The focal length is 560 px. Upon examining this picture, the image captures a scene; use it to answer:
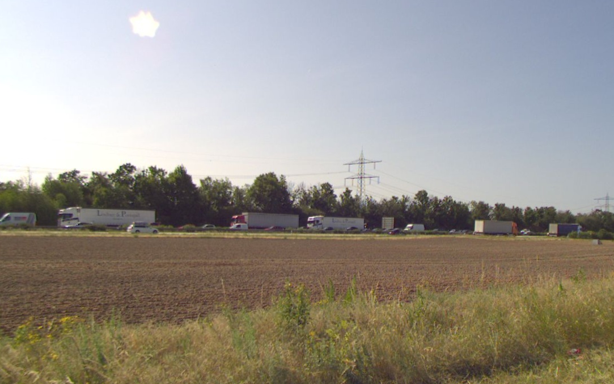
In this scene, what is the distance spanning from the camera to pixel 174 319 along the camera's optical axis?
978 cm

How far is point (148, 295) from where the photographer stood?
42.0ft

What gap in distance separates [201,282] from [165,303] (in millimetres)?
4766

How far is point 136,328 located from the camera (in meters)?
8.78

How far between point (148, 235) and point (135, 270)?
54386 millimetres

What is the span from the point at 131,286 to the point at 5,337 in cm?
690

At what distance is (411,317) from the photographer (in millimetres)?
7712

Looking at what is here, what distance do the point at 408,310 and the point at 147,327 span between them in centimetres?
417

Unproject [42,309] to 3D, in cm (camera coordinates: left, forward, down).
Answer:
(492, 1046, 211)

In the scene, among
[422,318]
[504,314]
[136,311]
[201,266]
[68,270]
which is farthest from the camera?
[201,266]

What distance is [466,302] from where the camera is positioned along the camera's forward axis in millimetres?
9379

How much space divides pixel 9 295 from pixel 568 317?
11.3 m

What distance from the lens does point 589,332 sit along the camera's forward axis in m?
8.21

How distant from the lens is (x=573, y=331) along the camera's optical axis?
27.5 feet

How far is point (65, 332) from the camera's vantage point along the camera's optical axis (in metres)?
8.21

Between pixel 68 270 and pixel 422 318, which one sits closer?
pixel 422 318

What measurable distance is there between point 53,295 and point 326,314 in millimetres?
8129

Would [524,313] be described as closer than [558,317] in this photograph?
Yes

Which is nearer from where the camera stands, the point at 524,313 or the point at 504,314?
the point at 524,313

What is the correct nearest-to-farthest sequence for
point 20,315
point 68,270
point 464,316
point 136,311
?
point 464,316, point 20,315, point 136,311, point 68,270

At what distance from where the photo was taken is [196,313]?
1031 cm

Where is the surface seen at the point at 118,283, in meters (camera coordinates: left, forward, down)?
(5.16, 15.36, 2.42)

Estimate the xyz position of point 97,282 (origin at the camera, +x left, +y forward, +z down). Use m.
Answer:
(5.79, 15.57, 2.42)
